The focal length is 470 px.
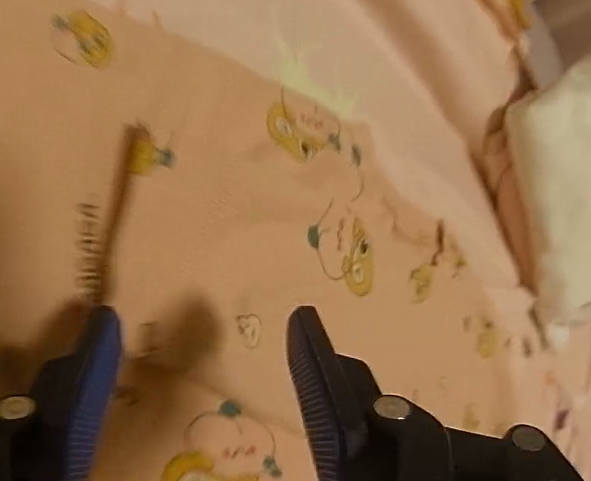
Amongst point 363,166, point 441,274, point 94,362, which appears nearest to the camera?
point 94,362

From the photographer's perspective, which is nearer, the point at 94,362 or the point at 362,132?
the point at 94,362

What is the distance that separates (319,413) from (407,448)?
2.4 cm

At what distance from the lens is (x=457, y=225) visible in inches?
13.11

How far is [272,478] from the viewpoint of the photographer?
0.491 ft

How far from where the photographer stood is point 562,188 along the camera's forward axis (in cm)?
39.0

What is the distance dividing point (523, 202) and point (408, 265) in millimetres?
235

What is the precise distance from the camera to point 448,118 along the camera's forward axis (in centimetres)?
37.1

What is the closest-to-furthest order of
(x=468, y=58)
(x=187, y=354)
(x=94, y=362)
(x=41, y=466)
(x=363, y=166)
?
(x=41, y=466) → (x=94, y=362) → (x=187, y=354) → (x=363, y=166) → (x=468, y=58)

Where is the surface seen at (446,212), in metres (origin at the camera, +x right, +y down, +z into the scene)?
(0.108, -0.018, 0.323)

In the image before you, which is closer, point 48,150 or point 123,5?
point 48,150

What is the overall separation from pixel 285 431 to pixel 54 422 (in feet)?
0.340

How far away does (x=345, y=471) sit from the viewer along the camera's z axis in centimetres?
7.5

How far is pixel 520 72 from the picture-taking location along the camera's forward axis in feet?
1.335

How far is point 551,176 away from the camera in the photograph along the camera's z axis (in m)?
0.385

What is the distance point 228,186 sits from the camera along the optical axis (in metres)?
0.167

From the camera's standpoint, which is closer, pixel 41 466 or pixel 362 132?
pixel 41 466

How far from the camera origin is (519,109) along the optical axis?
396 mm

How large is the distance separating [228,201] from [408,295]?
0.127 m

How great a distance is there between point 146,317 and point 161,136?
6.1 centimetres

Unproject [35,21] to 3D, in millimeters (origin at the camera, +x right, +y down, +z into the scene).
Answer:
(-81, -69, 120)

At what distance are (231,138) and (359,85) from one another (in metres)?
0.127

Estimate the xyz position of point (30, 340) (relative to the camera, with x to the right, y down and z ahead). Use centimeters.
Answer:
(-6.5, 2.7, 10.2)
